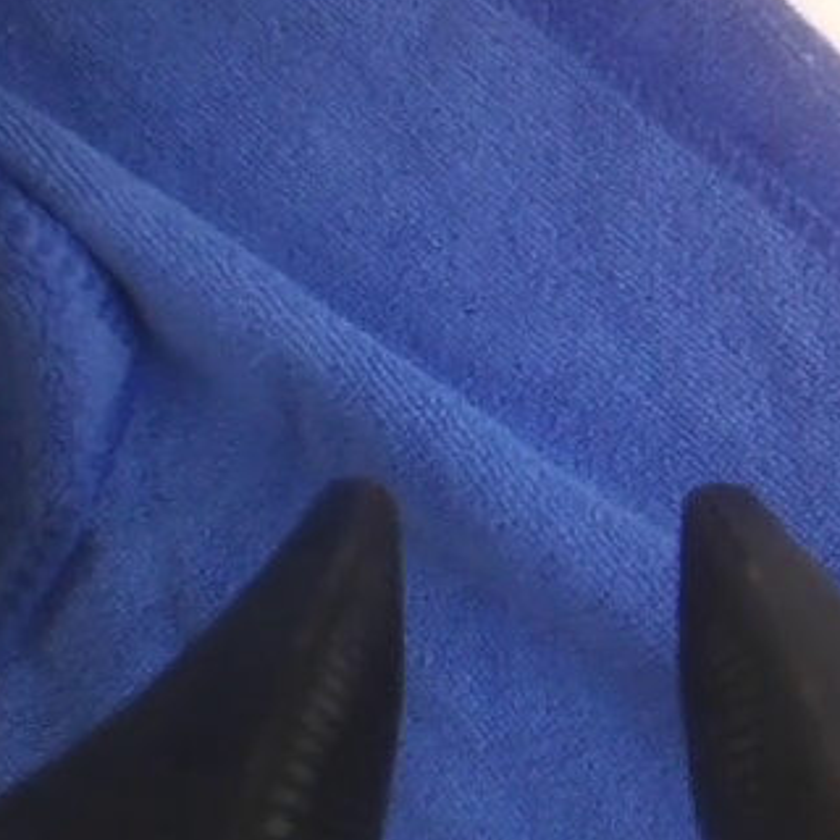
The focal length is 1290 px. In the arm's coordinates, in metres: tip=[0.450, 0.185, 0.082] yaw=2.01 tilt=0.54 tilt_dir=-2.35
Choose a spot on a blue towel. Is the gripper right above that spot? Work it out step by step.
Blue towel: pixel (232, 103)
Spot straight below the gripper: (610, 556)
Offset right in the image ~ -0.061 m
Offset up in the image ~ 0.066 m
Image right, in the arm's axes = (cos(yaw), sin(yaw)) = (cos(2.01), sin(2.01)) = (-0.425, 0.905)
Image up, in the arm's axes = (-sin(yaw), cos(yaw)) = (-0.905, -0.425)
Move = offset right * image right + offset up * image up = -0.061 * (-0.425, 0.905) + 0.066 * (-0.905, -0.425) = (-0.034, -0.083) m
New position = tip + move = (0.450, 0.185) + (-0.034, -0.083) = (0.416, 0.102) m
Length of the move = sqrt((-0.034)**2 + (-0.083)**2) = 0.090 m
Lined up (within 0.02 m)? 0.090 >= 0.02, so no
